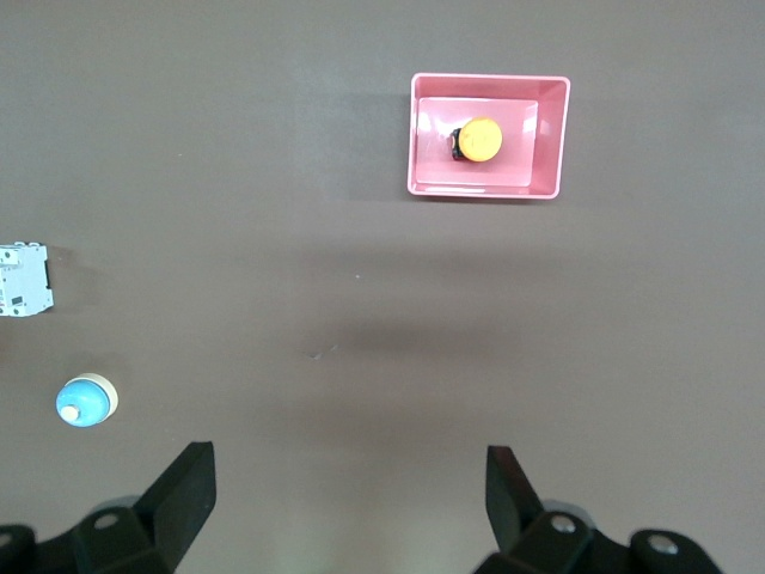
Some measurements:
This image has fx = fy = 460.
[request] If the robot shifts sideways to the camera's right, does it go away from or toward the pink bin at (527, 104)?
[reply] Toward
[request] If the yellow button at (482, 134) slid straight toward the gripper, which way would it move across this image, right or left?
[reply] Left
